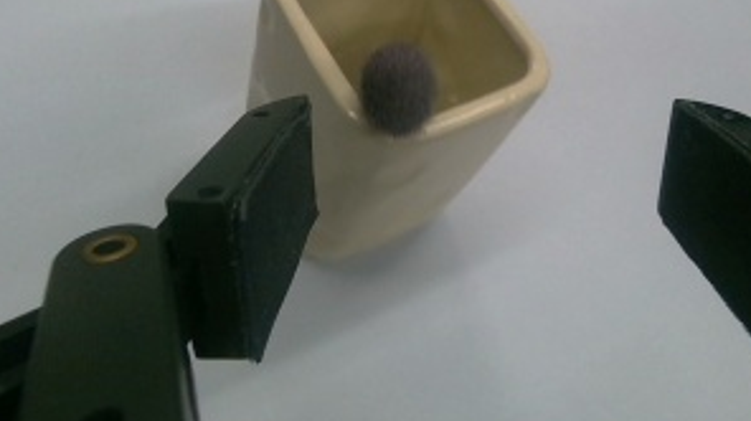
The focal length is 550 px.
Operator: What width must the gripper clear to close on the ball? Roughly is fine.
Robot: Approximately 2 centimeters.
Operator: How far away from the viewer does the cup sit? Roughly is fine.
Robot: Approximately 19 centimeters.
